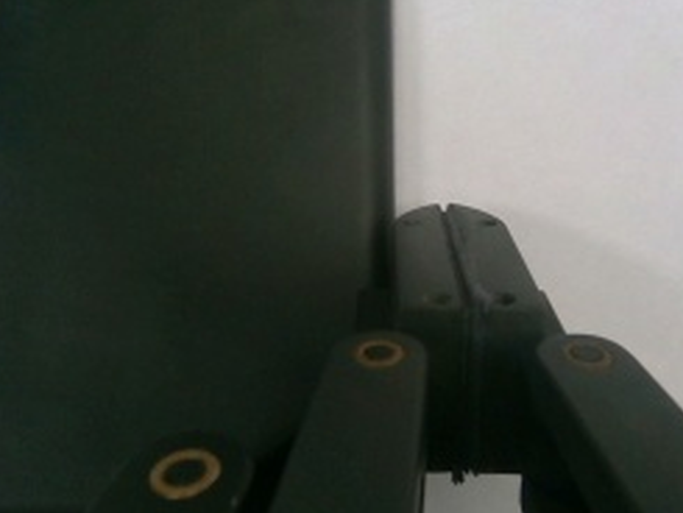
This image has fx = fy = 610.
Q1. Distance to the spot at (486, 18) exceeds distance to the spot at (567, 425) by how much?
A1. Approx. 0.053 m.

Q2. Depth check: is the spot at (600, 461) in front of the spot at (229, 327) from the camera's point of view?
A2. Yes.

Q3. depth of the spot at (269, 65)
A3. Approx. 0.098 m.

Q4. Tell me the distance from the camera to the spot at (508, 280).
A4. Approx. 0.079 m.

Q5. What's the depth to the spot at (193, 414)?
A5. Approx. 0.095 m.

